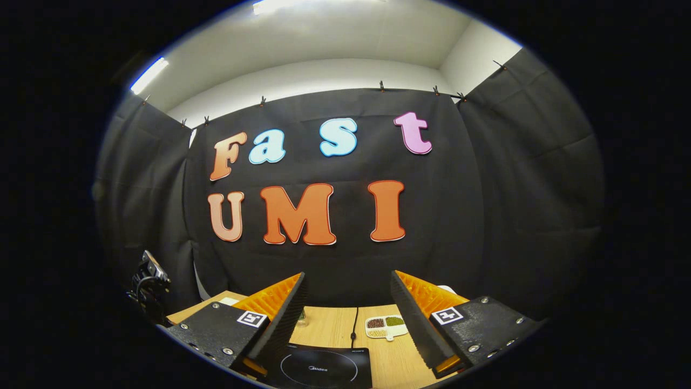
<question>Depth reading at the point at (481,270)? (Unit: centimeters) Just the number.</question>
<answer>66</answer>
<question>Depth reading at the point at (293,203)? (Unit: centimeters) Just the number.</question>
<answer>72</answer>
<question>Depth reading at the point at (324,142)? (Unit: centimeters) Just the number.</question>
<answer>74</answer>
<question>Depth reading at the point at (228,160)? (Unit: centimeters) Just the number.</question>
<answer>76</answer>
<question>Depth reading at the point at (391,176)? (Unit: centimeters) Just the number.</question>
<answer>72</answer>
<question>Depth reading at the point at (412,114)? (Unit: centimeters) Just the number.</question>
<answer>77</answer>
